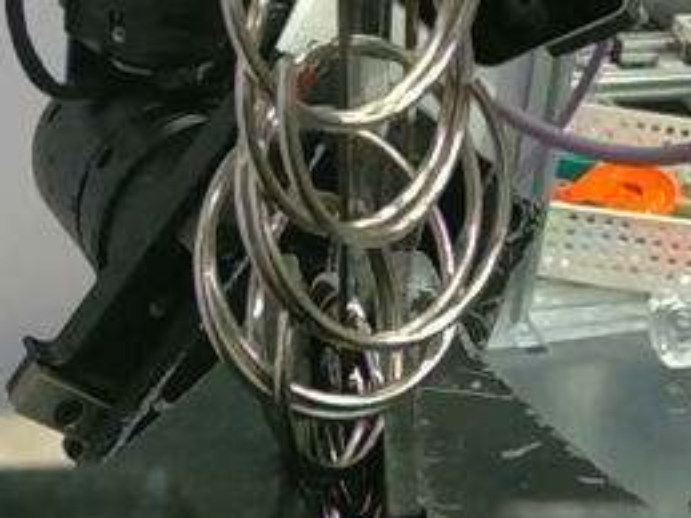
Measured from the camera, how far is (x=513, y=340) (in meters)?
0.96

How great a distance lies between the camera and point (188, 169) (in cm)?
24.4

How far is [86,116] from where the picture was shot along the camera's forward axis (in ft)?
1.04

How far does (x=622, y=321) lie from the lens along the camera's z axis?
0.99 metres

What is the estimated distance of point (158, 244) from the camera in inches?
9.47

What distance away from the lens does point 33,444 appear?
2.723ft

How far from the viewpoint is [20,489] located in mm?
45
